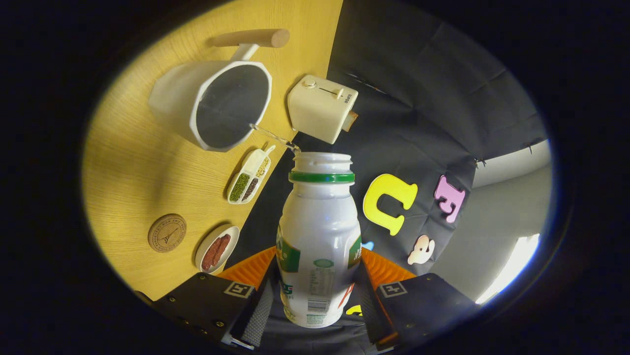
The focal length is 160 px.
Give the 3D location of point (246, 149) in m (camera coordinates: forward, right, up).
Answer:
(0.331, -0.161, 0.090)

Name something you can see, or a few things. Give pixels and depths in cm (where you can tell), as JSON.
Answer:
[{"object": "clear glass cup", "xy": [275, 138]}, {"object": "wooden handle", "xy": [264, 38]}, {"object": "pale yellow wooden table", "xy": [147, 162]}, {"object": "engraved tower design", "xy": [167, 232]}, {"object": "knob", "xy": [310, 83], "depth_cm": 31.0}, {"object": "booth", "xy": [418, 98], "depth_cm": 59.1}]

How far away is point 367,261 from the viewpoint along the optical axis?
10.4cm

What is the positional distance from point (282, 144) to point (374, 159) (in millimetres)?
433

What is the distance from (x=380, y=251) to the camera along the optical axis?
0.726 meters

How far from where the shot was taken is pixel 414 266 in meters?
0.731

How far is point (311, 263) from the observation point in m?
0.084

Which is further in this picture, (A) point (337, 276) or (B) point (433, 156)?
(B) point (433, 156)

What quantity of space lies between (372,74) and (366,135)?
367 millimetres

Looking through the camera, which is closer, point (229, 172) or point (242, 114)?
point (242, 114)

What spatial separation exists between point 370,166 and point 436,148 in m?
0.458

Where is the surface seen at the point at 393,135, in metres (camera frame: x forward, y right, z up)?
(0.725, 0.386, 0.285)

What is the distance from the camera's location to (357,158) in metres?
0.724

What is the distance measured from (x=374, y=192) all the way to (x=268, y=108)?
60.3cm

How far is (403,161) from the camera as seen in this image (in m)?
0.729

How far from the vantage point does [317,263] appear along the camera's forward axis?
0.084m

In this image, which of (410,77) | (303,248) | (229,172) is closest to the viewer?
(303,248)

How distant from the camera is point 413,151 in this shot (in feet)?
2.393
